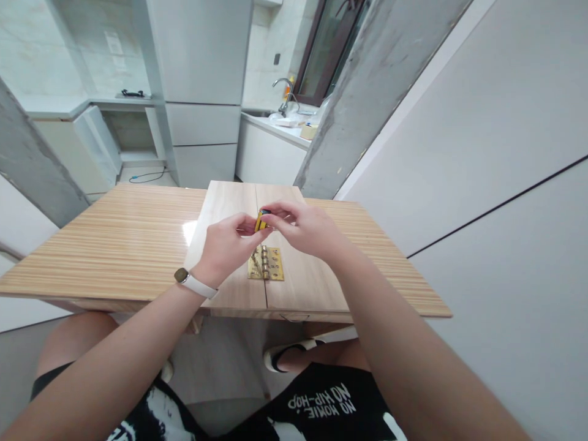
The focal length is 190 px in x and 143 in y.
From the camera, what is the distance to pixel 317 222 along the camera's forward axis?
262 millimetres

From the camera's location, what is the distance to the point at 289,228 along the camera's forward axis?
27.9 centimetres

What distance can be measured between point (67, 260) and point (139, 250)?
0.460 feet

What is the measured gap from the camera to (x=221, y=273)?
9.80 inches

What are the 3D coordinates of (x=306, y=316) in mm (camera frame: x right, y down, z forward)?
(25, 294, 472)

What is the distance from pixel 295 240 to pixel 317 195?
715 mm

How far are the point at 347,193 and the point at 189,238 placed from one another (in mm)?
651

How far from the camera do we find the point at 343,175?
31.82 inches

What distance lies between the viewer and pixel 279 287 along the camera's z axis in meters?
0.384

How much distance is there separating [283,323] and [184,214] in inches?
36.47

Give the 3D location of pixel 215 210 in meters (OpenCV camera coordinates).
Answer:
(-0.229, -0.039, 0.528)

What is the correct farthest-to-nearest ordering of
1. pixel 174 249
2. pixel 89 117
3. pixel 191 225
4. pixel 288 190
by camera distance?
pixel 89 117 > pixel 288 190 > pixel 191 225 > pixel 174 249

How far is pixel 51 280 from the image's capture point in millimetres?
262

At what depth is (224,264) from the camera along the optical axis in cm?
25.1

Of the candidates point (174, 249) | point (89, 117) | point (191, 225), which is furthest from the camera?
point (89, 117)

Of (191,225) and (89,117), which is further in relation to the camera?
(89,117)

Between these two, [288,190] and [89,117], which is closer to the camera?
[288,190]

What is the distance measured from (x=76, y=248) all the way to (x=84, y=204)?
32.6cm

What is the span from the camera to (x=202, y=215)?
0.490m

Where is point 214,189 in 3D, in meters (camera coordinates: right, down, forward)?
(-0.269, -0.143, 0.614)

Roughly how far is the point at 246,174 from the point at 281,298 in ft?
5.286

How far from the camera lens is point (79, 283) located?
27.5 cm
